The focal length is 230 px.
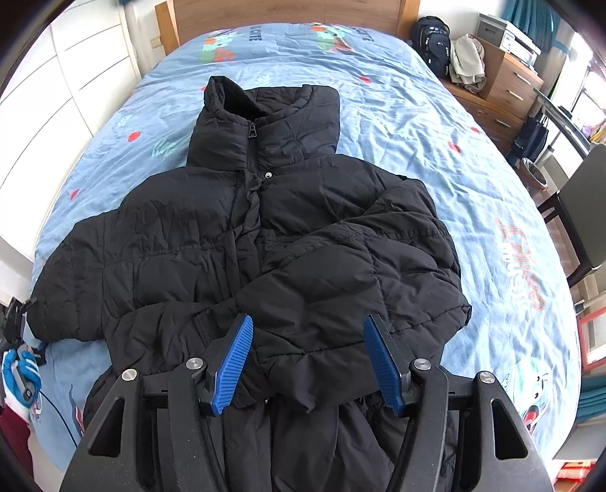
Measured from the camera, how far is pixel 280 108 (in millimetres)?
428

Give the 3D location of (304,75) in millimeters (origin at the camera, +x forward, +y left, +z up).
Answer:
(599, 9, 602)

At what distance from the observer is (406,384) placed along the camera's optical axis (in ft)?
0.22

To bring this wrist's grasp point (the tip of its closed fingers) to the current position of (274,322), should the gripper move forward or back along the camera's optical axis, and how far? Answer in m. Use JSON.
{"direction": "forward", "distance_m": 0.079}

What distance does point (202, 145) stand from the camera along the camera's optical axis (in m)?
0.34

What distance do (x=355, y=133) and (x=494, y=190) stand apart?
0.35m

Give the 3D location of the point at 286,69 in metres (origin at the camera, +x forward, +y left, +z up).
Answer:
(0.631, 0.074, 0.674)

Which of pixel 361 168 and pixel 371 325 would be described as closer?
pixel 371 325

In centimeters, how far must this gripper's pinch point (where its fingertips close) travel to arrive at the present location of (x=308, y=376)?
8.4

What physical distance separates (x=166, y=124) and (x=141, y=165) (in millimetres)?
173

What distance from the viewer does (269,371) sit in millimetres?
189

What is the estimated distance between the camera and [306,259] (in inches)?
8.81

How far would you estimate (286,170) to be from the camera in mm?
336

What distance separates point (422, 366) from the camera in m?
0.07

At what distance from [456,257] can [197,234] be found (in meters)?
0.36

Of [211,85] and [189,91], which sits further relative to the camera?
[189,91]

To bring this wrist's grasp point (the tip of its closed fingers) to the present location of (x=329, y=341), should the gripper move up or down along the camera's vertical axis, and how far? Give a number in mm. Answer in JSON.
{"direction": "down", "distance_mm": 38}

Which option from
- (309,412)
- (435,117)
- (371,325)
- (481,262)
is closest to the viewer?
(371,325)

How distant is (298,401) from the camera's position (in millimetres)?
170

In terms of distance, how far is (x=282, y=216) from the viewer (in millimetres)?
308

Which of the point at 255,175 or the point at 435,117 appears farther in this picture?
the point at 435,117

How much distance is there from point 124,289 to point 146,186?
17.6 centimetres

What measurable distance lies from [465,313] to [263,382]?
0.733 ft

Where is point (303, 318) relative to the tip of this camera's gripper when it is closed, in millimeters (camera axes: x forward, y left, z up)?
(77, 5, -20)

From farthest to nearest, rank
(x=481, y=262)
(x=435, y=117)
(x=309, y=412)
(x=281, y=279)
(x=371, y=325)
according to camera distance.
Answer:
(x=435, y=117)
(x=481, y=262)
(x=281, y=279)
(x=309, y=412)
(x=371, y=325)

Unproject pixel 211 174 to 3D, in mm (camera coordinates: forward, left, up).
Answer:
(339, 156, 133)

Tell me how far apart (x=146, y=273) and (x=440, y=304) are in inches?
14.68
